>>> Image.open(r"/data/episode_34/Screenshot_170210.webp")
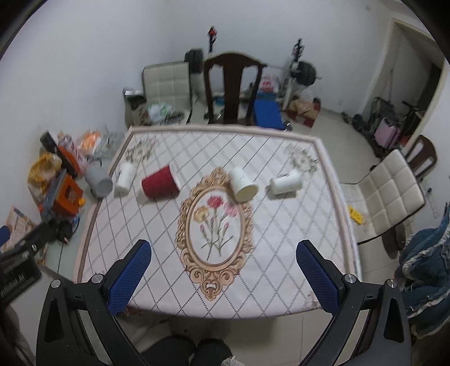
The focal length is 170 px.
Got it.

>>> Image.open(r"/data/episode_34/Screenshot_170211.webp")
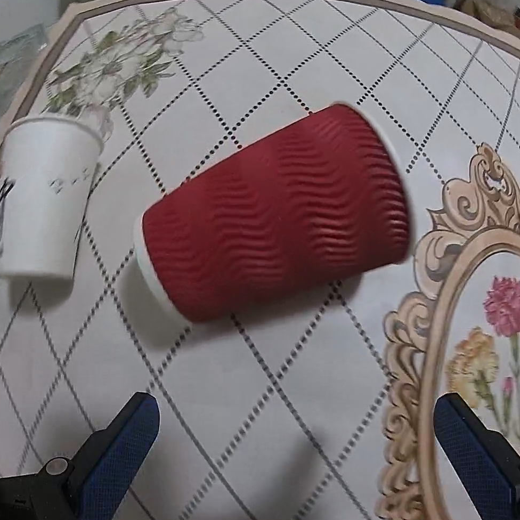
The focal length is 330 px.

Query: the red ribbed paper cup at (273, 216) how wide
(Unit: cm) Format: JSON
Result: {"value_cm": 6.6}
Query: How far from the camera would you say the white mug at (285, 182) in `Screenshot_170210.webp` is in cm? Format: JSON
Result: {"value_cm": 50.0}
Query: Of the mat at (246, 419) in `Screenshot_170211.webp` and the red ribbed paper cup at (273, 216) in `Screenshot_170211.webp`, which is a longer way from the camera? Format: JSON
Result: {"value": "mat"}
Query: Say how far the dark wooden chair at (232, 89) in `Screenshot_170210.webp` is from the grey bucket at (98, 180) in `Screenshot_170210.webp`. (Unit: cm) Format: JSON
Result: {"value_cm": 106.5}
